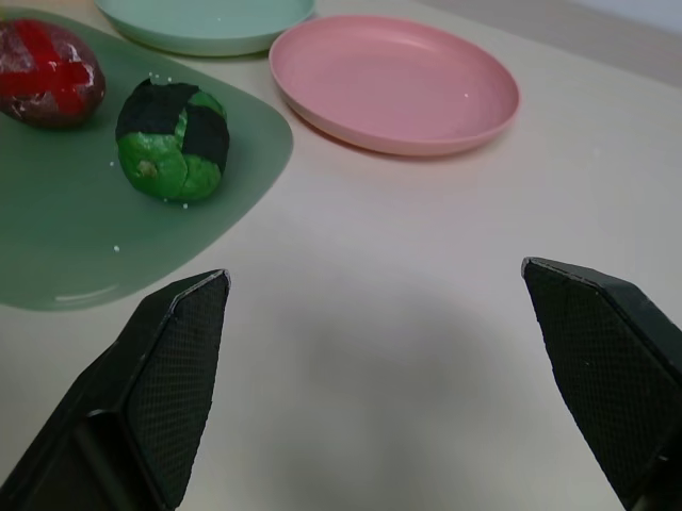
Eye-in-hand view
The scene depth at the surface at x=283, y=211 is 240 mm.
The direct distance between the surface at x=225, y=295 and the surface at x=380, y=340 works out to 100 mm.
The distance from the camera to the surface at x=646, y=405 comes out to 63 mm.
In this photo, of the surface at x=564, y=269 and the surface at x=118, y=143, the one closer to the camera is the surface at x=564, y=269.
In camera coordinates, the surface at x=225, y=295 has a depth of 101 mm.
